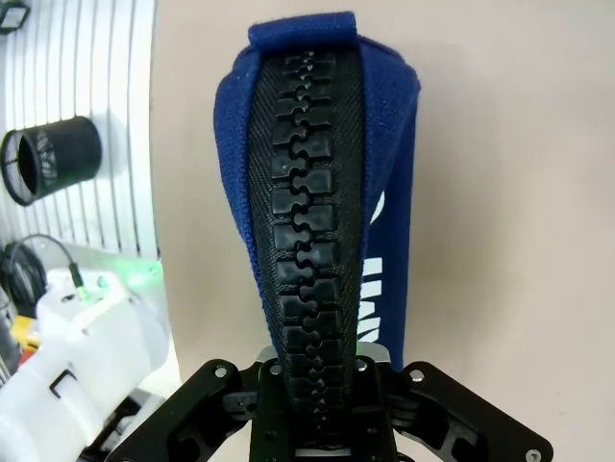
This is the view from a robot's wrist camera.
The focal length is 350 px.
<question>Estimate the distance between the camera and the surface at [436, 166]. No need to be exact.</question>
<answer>It's about 6 inches away.</answer>
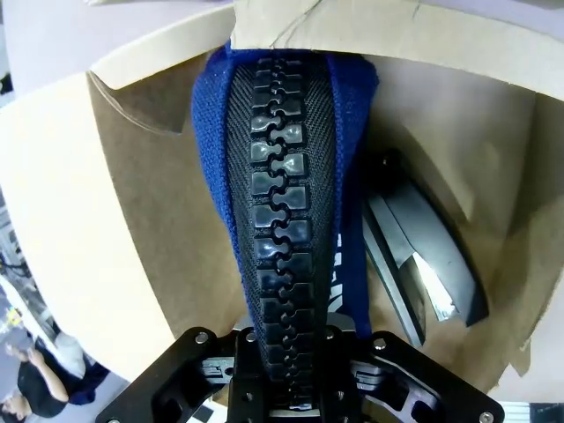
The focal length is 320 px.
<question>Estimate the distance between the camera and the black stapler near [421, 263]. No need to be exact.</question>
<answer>It's about 6 inches away.</answer>
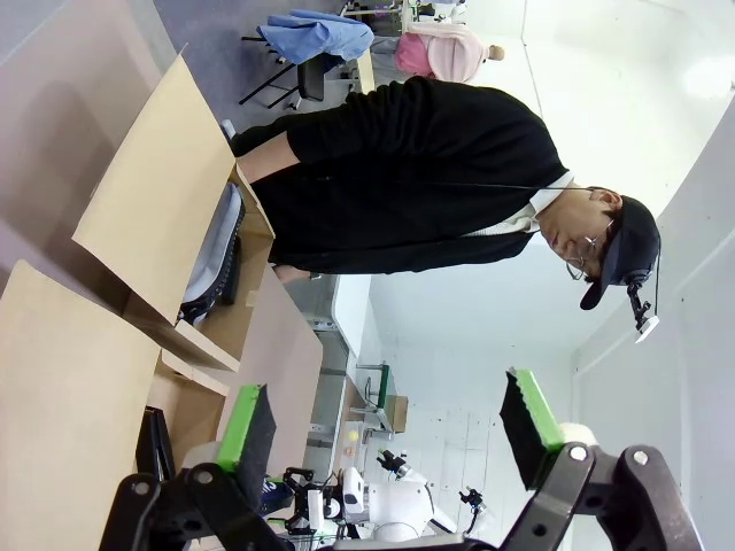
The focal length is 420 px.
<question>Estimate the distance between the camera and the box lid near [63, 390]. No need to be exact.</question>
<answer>It's about 10 inches away.</answer>
